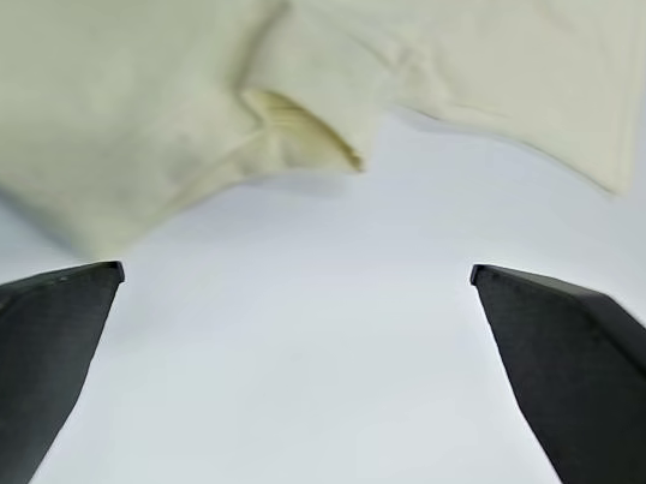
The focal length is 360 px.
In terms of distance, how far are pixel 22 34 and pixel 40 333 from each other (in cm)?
7.3

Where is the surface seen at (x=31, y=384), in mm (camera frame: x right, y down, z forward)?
(-53, 26, 63)

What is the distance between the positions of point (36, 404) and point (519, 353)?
9.8cm

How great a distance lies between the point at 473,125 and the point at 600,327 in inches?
5.82

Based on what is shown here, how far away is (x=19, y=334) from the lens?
0.060 m

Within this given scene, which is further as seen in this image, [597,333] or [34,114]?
[34,114]

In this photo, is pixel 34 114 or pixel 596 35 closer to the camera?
pixel 34 114

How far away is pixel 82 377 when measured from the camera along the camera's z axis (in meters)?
0.079

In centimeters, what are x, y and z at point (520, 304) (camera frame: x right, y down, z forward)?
(4.3, 1.4, 8.2)

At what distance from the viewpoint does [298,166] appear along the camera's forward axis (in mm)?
129

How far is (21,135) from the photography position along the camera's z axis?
0.282ft

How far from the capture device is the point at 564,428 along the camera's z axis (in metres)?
0.067

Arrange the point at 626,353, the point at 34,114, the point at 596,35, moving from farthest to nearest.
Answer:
the point at 596,35 → the point at 34,114 → the point at 626,353

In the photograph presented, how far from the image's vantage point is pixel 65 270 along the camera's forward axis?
0.078 m

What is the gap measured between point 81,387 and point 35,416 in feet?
0.049

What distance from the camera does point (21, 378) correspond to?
60mm

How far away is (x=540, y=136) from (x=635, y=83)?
13.5cm

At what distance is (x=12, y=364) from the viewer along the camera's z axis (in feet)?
0.191

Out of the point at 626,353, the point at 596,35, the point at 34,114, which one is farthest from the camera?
the point at 596,35

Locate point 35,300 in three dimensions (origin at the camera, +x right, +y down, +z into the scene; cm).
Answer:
(-5.3, 1.1, 6.4)

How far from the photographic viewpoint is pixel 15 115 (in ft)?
0.278

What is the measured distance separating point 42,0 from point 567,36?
26.4 cm
